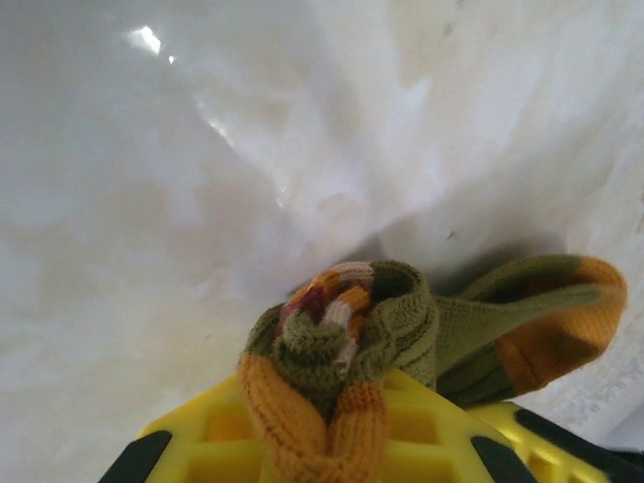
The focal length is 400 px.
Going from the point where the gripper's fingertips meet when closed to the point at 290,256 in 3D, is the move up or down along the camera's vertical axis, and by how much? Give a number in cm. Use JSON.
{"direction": "up", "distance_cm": 3.2}

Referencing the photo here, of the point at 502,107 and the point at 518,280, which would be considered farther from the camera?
the point at 518,280

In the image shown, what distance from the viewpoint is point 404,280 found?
0.314ft

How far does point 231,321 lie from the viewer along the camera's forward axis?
0.089 metres

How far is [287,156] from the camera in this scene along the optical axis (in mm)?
73

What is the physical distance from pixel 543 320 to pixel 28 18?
0.153 metres

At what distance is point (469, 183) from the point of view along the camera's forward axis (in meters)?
0.103

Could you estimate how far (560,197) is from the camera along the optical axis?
0.131m

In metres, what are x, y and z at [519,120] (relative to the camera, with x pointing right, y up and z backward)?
(0.052, 0.031, -0.099)

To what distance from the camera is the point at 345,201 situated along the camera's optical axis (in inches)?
3.39

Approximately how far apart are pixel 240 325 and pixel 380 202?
0.043 m

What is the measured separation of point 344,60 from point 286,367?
0.056 metres

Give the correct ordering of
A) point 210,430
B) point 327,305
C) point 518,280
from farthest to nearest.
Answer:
point 518,280, point 327,305, point 210,430

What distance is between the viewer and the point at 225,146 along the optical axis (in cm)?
6.6

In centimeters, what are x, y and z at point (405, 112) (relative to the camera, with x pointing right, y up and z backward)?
(1.8, 2.7, -8.1)

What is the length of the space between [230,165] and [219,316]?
35 millimetres

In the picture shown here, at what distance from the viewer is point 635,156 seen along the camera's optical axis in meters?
0.141

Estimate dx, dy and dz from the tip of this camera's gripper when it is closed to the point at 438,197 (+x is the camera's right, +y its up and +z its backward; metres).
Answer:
(0.030, 0.046, -0.007)

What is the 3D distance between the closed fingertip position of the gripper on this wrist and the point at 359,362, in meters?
0.023

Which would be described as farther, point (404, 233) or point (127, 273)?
point (404, 233)

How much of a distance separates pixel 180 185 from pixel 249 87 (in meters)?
0.020

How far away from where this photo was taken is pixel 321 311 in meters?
0.084

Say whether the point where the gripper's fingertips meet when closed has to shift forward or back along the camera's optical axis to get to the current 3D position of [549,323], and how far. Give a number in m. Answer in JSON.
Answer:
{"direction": "forward", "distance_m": 0.041}

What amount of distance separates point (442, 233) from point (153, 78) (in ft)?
0.268

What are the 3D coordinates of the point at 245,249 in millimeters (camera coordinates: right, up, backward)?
(-14, -1, -80)

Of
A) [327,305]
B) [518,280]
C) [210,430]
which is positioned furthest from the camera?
[518,280]
